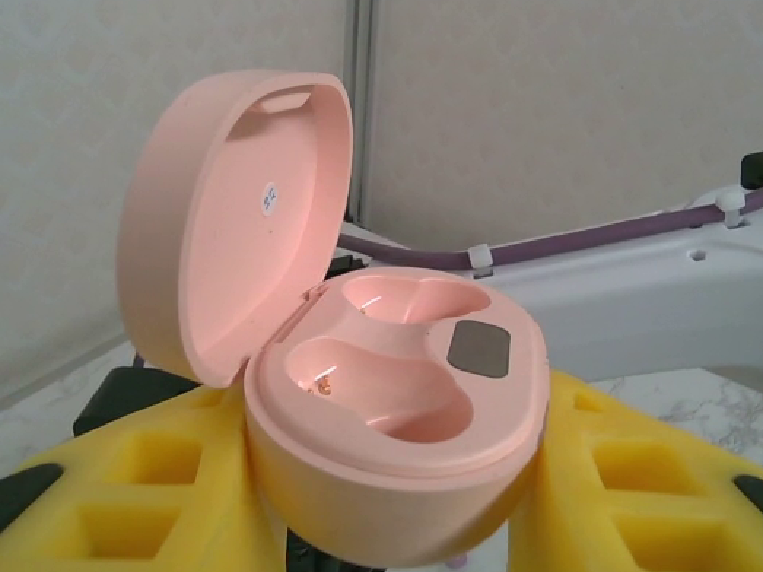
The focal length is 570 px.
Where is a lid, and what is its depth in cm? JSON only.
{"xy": [241, 251], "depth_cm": 8.8}
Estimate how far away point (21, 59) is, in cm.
46.1
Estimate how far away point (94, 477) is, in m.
0.059
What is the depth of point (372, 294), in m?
0.104
